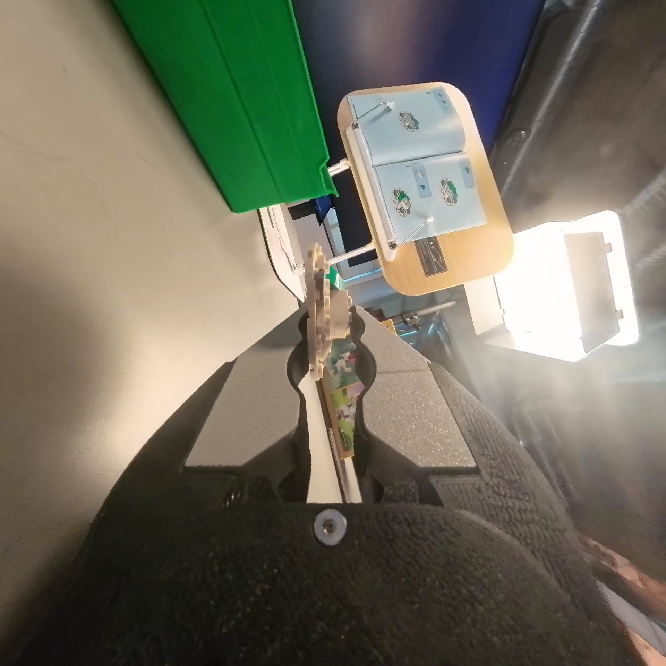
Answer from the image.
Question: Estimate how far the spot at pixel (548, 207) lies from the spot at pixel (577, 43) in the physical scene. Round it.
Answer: roughly 139 centimetres

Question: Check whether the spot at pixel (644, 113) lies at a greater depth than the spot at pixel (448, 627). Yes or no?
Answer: yes

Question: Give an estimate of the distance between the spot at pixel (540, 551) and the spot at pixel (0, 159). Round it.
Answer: The distance is about 17 centimetres.

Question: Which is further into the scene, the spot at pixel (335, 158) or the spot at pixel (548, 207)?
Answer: The spot at pixel (548, 207) sits farther back.

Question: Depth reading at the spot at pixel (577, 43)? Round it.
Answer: Maybe 188 centimetres.

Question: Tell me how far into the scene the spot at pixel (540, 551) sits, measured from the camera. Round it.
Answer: About 5 centimetres from the camera.

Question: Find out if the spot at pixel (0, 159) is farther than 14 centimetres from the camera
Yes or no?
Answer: no

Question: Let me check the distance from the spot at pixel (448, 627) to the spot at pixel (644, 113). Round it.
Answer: Best guess: 331 centimetres.

